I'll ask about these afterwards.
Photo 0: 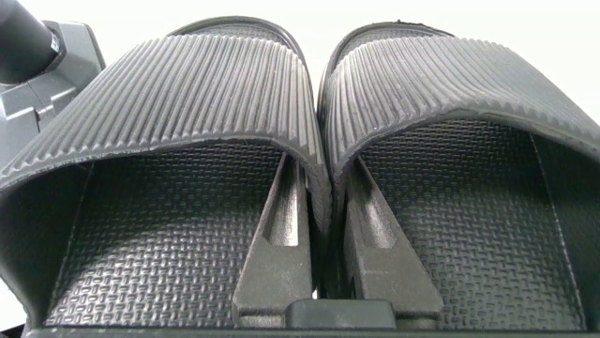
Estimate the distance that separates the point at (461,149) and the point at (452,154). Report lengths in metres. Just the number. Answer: 0.005
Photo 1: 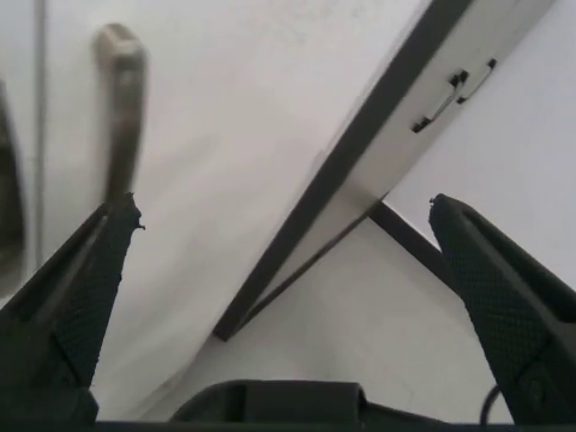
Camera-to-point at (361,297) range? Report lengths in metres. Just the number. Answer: 1.173
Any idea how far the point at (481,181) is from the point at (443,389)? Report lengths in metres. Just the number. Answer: 0.598
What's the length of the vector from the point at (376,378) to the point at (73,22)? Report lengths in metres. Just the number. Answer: 1.047
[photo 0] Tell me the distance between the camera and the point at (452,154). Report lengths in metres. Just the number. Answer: 0.121
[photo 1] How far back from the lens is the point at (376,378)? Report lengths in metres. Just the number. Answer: 1.008
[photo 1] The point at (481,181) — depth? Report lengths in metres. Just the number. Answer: 1.200
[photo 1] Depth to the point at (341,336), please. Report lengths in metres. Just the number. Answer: 1.040
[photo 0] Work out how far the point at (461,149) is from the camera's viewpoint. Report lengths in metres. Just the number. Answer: 0.122
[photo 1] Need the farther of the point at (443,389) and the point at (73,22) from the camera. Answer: point at (443,389)
